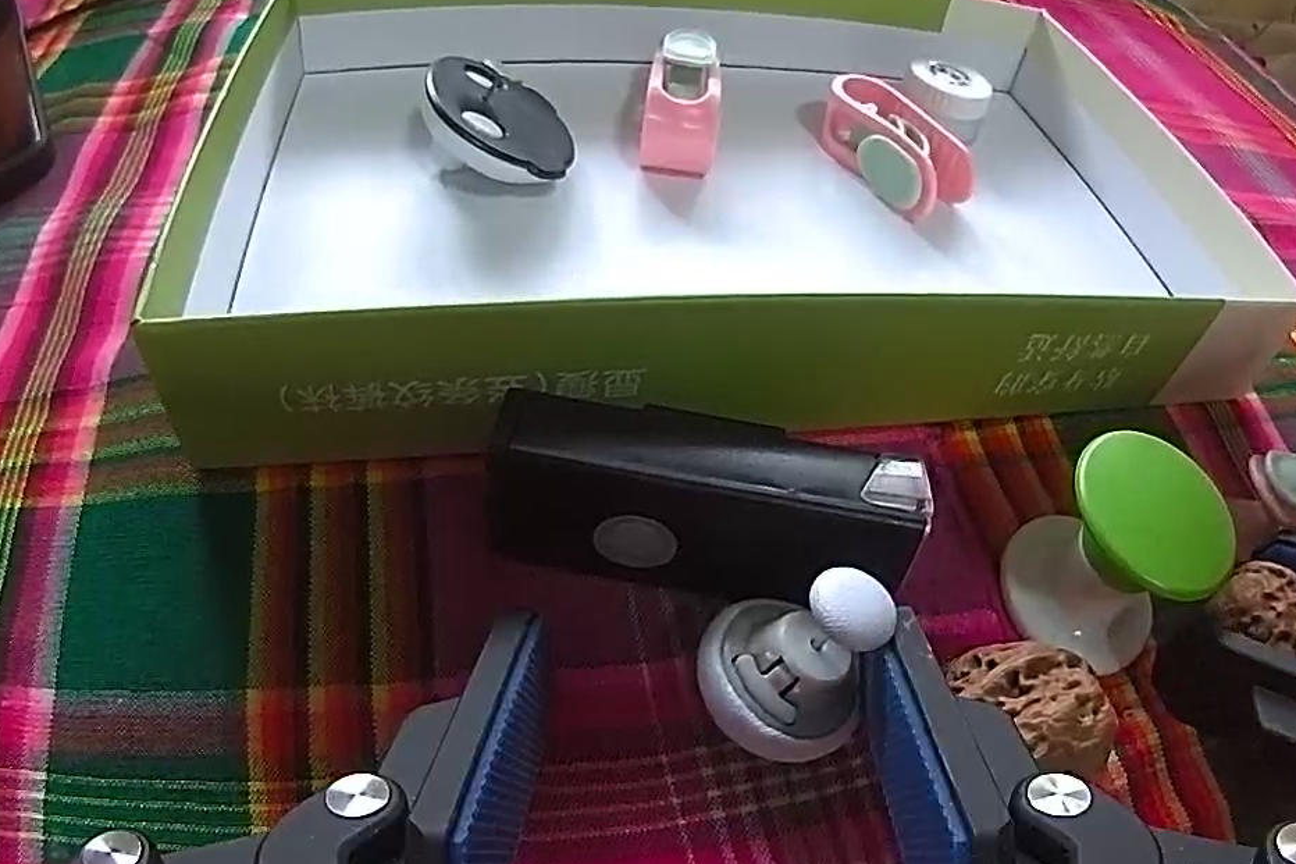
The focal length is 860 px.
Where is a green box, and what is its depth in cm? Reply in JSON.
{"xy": [705, 380], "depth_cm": 14.1}
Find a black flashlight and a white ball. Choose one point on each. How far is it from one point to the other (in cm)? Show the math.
Black flashlight: pixel (697, 505), depth ≈ 12.2 cm
White ball: pixel (851, 607), depth ≈ 10.8 cm
Gap across the image ≈ 2.3 cm
Depth gap = 12.2 - 10.8 = 1.4 cm
Straight-line distance = √(gap across the image² + depth gap²) = √(2.3² + 1.4²) = 2.7 cm
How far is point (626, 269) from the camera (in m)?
0.184
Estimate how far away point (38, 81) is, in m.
0.210
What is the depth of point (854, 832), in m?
0.116
